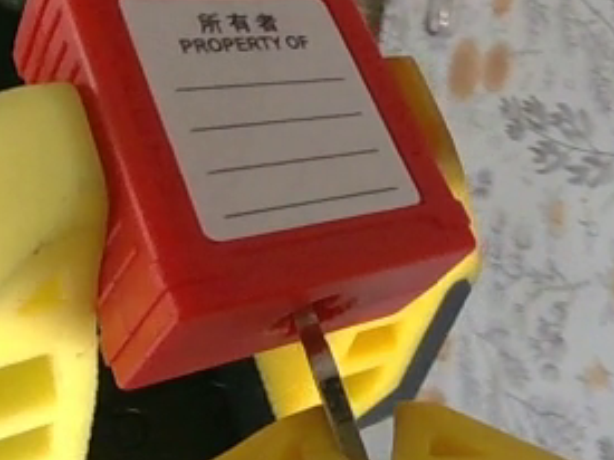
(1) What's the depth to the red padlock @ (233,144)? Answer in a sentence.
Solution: That's 8.8 centimeters.
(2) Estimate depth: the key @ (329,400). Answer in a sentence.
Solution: The camera is 9.0 centimeters from the key @ (329,400).
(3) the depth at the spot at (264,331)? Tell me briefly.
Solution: About 9.3 centimeters from the camera.
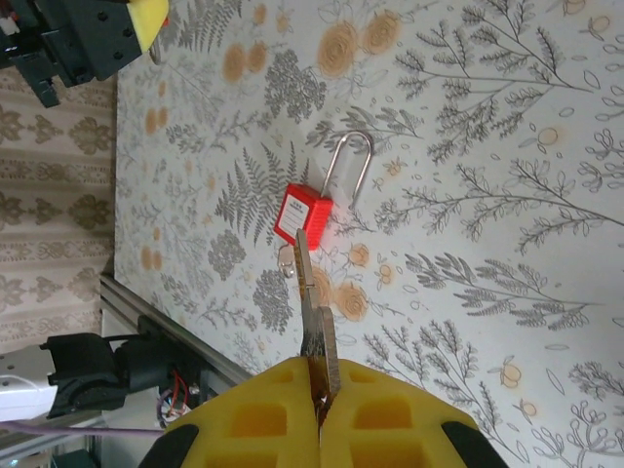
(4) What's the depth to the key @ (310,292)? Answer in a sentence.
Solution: That's 9.3 centimeters.
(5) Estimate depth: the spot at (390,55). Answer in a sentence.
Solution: The camera is 26.5 centimeters from the spot at (390,55).
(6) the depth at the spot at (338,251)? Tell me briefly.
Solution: About 30.6 centimeters from the camera.
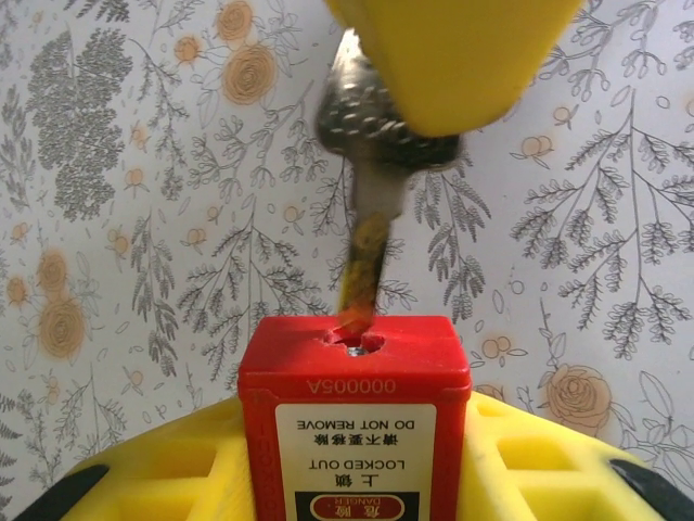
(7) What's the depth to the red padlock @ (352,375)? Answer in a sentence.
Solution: That's 6.7 centimeters.
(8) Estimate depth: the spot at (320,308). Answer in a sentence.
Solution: The camera is 23.4 centimeters from the spot at (320,308).
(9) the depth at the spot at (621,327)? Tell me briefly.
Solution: About 18.6 centimeters from the camera.
